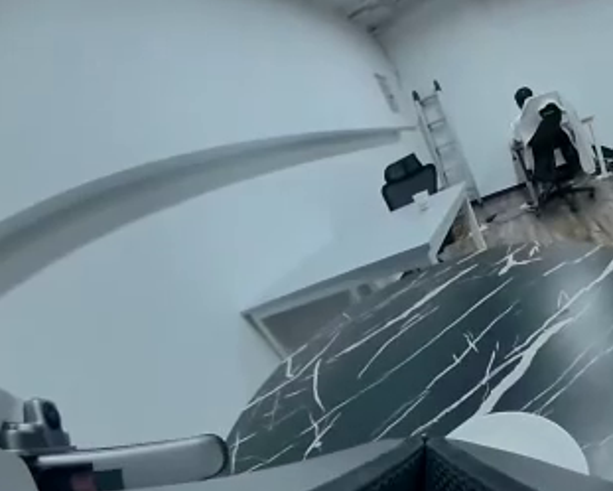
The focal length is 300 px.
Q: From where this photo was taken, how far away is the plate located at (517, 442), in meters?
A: 0.184 meters
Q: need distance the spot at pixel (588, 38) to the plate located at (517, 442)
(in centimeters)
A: 482.4 centimeters
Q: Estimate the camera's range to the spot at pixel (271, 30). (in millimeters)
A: 2232 millimeters
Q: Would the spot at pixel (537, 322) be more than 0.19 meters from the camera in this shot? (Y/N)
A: Y
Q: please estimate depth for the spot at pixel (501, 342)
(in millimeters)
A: 318 millimeters
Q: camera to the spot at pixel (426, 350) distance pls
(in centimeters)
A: 41.1 centimeters
